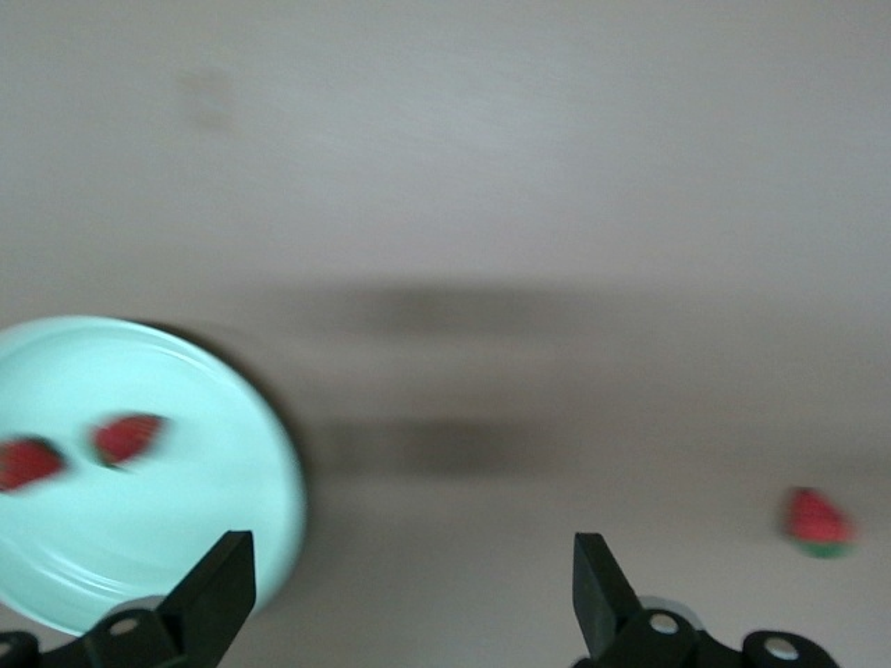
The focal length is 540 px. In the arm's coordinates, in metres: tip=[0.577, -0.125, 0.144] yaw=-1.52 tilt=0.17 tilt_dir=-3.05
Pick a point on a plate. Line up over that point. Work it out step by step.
Plate: pixel (263, 459)
Going straight down, the gripper lands at: (429, 381)
Gap right in the picture ≈ -0.096 m
Gap up in the picture ≈ -0.041 m
Picture right, in the arm's axes = (cos(yaw), sin(yaw)) = (cos(-1.52), sin(-1.52)) = (0.051, -0.999)
Picture up, in the arm's axes = (-sin(yaw), cos(yaw)) = (0.999, 0.051)
Move = gap right * picture right + gap up * picture up = -0.096 * (0.051, -0.999) + (-0.041) * (0.999, 0.051) = (-0.046, 0.094) m
Target = tip + move = (0.577, -0.125) + (-0.046, 0.094) = (0.531, -0.031) m
Length of the move = sqrt((-0.046)^2 + 0.094^2) = 0.105 m
Already lined up (within 0.02 m)? 0.105 >= 0.02, so no
